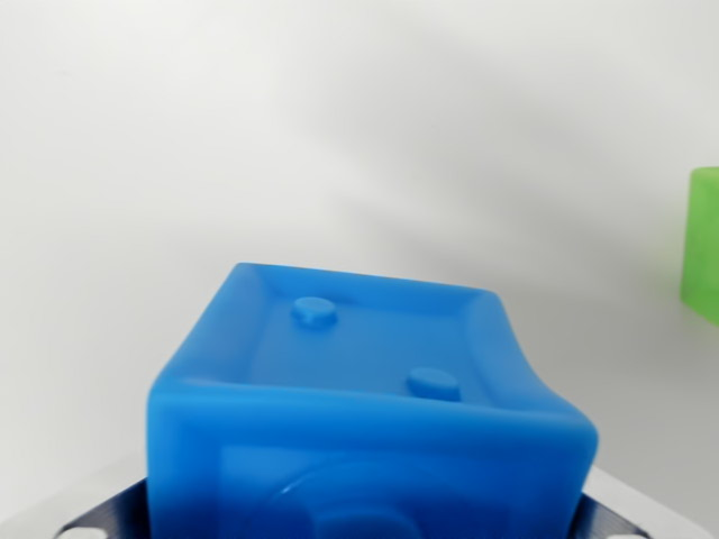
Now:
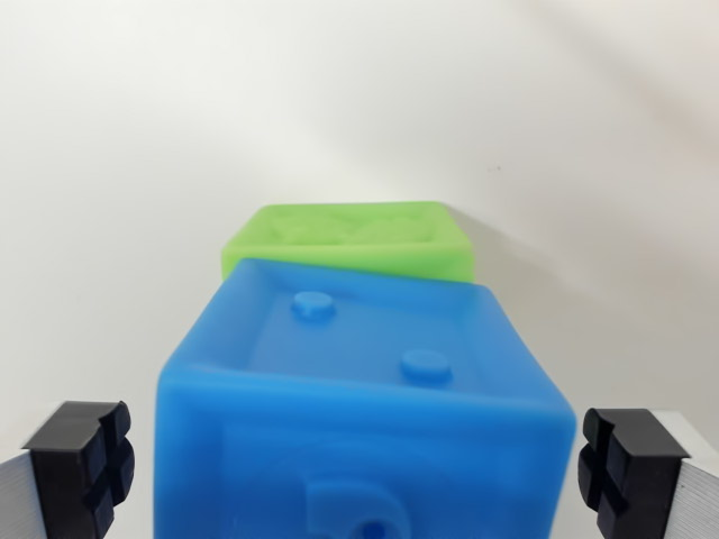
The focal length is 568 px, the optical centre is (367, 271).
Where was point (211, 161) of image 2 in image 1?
[658, 136]
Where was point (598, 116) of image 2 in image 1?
out of view
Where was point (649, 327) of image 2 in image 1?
out of view
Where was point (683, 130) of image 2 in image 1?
out of view
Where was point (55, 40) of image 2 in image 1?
[556, 50]
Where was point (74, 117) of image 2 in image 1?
[560, 108]
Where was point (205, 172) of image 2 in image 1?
[651, 145]
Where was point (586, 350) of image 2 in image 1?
out of view
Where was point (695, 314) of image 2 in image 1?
out of view
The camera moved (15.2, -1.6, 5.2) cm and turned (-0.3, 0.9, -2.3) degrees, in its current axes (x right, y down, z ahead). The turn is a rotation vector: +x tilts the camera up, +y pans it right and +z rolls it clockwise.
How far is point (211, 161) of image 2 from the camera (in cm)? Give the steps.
Same point in image 1: (658, 136)
Lens distortion: small
With the camera's turn undone = (658, 136) rotated by (0.3, -0.9, 2.3) degrees = (652, 145)
Parallax in x = 652 − 211 = 441 px
Pixels from centre = 652 − 367 = 285 px
Depth = (focal length × move right − pixels from centre × move ahead) ÷ parallax = (568 × 15.2 − 285 × 5.2) ÷ 441 = (8633.6 − 1482) ÷ 441 = 7151.6 ÷ 441 = 16.2 cm
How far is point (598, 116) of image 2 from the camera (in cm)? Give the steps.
Same point in image 1: out of view, so can't triangulate
Estimated depth ≈ 16.1 cm
